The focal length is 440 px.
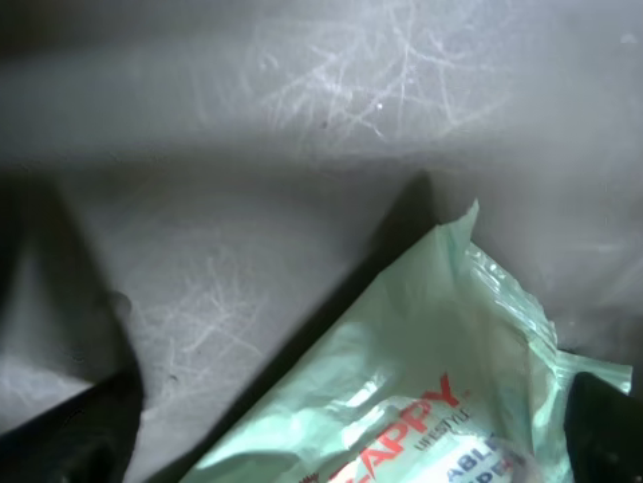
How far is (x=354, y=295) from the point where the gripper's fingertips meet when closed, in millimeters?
22

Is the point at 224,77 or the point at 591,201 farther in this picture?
the point at 591,201

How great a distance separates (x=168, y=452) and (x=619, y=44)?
0.14 meters

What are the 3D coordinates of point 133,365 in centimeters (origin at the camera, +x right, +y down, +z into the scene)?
(-4.0, 2.7, 9.5)

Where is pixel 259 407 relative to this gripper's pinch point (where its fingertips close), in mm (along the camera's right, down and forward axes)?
(-18, 3, 2)

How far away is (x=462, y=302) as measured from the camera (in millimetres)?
84

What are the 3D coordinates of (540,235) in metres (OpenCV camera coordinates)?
(0.051, -0.001, 0.099)

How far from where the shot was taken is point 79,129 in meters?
0.07

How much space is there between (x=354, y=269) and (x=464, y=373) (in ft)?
0.10

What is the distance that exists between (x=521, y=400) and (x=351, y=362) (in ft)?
0.11

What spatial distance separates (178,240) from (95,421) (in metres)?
0.04

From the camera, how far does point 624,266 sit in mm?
106

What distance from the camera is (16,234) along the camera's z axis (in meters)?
0.08

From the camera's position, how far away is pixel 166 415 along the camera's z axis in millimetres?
103

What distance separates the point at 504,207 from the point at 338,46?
0.05 metres

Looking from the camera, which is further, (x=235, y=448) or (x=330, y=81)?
(x=235, y=448)

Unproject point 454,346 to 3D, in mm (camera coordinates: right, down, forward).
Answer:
(26, 20, 83)

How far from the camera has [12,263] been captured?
0.08 m

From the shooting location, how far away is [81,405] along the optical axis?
78mm

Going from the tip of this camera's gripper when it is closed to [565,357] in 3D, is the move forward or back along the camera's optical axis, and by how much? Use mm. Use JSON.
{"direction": "forward", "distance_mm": 19}

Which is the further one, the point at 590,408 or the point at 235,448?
the point at 235,448

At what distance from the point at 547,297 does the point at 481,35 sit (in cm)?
6.5

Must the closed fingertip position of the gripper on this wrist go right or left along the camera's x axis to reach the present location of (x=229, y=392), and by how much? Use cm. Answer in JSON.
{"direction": "left", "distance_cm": 2.5}

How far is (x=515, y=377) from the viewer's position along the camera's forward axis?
8.2 centimetres

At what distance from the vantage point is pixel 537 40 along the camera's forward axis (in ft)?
0.26
